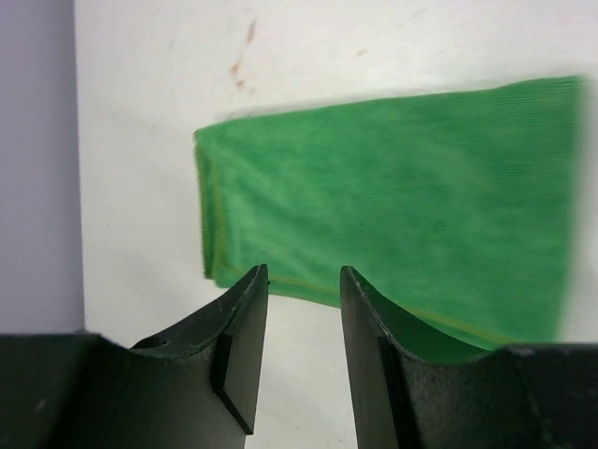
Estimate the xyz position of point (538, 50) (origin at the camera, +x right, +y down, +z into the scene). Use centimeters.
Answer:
(11.7, -9.1, 18.3)

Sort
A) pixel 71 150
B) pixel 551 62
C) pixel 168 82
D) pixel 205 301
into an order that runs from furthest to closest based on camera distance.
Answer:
pixel 71 150
pixel 205 301
pixel 168 82
pixel 551 62

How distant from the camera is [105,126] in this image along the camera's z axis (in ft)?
1.483

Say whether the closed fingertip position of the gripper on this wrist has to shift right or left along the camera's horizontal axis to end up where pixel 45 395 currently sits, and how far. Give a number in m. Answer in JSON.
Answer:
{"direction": "left", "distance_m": 0.021}

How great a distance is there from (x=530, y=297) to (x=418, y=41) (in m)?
0.158

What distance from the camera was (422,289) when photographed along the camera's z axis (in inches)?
9.13

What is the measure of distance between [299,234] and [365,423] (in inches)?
7.97

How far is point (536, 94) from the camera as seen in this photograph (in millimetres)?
171

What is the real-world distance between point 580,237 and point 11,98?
60.5 centimetres

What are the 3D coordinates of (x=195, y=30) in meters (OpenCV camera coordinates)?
(-0.099, -0.178, 0.324)

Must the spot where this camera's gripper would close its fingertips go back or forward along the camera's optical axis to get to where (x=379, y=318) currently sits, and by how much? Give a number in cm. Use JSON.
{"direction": "back", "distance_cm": 5.7}

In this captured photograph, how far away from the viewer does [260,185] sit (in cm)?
29.5

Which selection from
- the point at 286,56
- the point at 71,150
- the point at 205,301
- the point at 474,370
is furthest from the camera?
the point at 71,150

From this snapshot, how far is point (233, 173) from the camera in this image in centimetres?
31.1

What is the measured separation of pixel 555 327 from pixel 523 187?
73 mm

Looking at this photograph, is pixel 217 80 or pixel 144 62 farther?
pixel 144 62

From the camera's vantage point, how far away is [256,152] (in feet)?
0.953

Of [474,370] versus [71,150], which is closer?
[474,370]

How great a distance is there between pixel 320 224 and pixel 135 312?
1.172ft

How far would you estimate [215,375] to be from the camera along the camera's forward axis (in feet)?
0.219

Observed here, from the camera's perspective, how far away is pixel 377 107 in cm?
22.6

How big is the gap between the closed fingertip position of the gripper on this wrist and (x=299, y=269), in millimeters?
144

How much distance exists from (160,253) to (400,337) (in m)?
0.404

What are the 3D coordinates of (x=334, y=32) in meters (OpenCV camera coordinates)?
(0.019, -0.134, 0.247)

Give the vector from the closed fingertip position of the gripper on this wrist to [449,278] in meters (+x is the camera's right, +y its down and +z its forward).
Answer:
(0.088, 0.011, 0.071)

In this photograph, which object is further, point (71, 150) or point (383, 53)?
point (71, 150)

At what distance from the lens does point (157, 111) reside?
0.382 m
